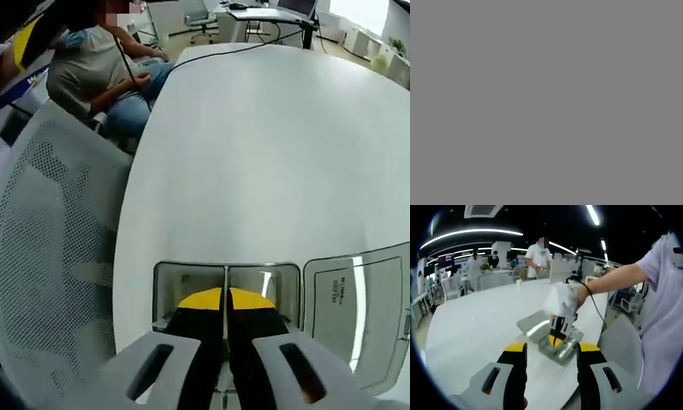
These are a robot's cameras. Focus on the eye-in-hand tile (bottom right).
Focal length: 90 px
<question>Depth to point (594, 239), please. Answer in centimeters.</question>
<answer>323.4 cm.</answer>
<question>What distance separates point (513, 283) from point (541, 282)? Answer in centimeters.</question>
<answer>43.4 cm.</answer>
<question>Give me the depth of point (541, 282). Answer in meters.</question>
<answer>1.424 m.</answer>
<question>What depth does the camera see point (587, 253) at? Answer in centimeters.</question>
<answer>468.5 cm.</answer>
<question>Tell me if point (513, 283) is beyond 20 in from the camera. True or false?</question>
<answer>True.</answer>
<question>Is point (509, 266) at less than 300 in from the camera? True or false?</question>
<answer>True.</answer>
